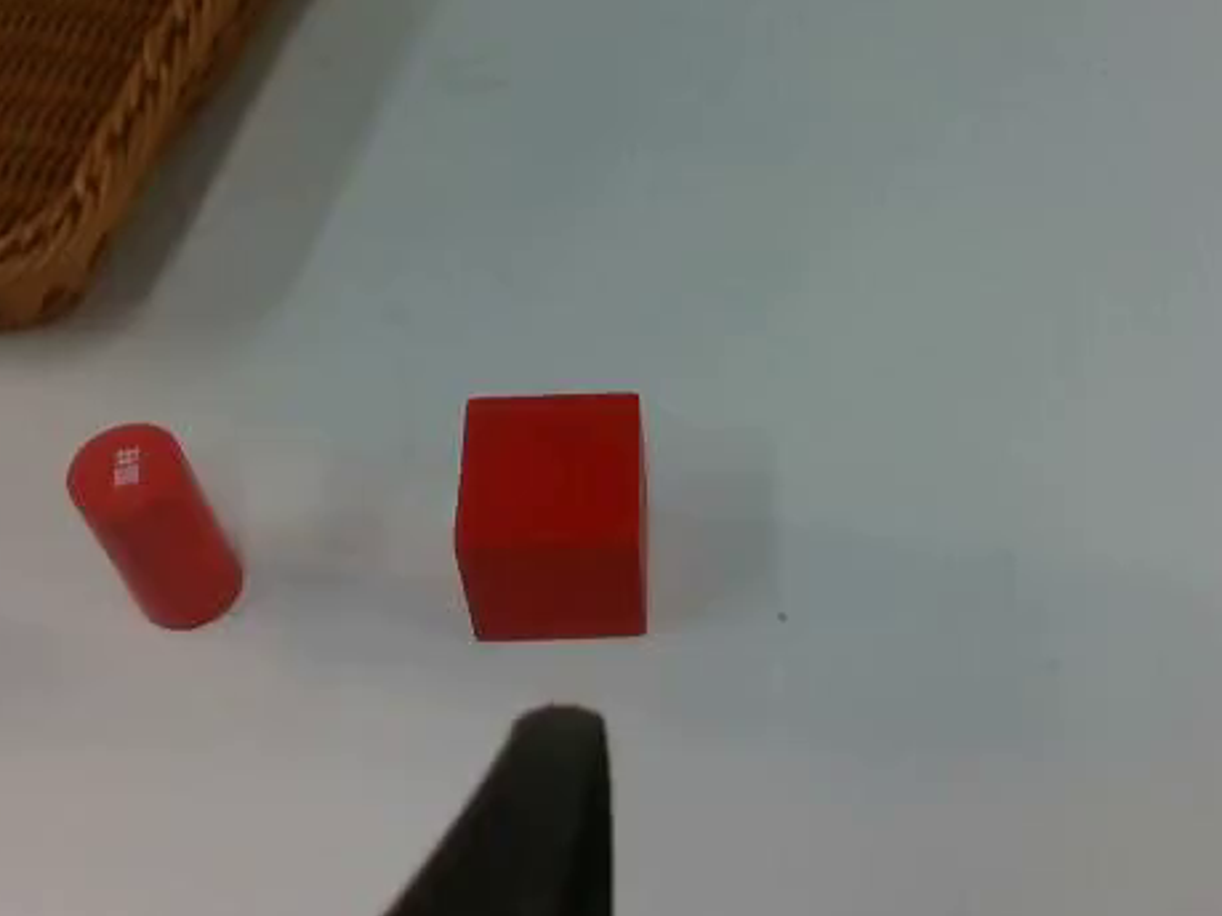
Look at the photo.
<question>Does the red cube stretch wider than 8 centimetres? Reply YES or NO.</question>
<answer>NO</answer>
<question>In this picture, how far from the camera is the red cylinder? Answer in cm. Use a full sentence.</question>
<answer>The red cylinder appears at a camera distance of 41.2 centimetres.</answer>
